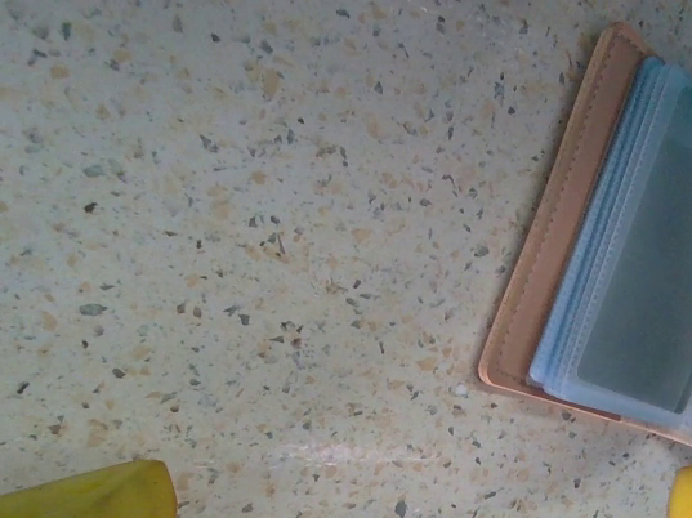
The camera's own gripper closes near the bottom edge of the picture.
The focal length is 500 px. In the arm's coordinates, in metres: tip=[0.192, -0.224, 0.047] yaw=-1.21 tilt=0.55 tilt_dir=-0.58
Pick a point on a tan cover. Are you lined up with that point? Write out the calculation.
Tan cover: at (620, 52)
Going straight down, the gripper lands at: (353, 423)
Offset right in the image: about 0.081 m
Offset up in the image: about 0.098 m
Image right, in the arm's axes = (cos(yaw), sin(yaw)) = (cos(-1.21), sin(-1.21)) = (0.353, -0.936)
Image up, in the arm's axes = (-sin(yaw), cos(yaw)) = (0.936, 0.353)
Move = offset right * image right + offset up * image up = 0.081 * (0.353, -0.936) + 0.098 * (0.936, 0.353) = (0.120, -0.041) m
Target = tip + move = (0.192, -0.224) + (0.120, -0.041) = (0.312, -0.265) m
Length of the move = sqrt(0.120^2 + (-0.041)^2) = 0.127 m
Lined up (within 0.02 m)? 0.127 >= 0.02, so no
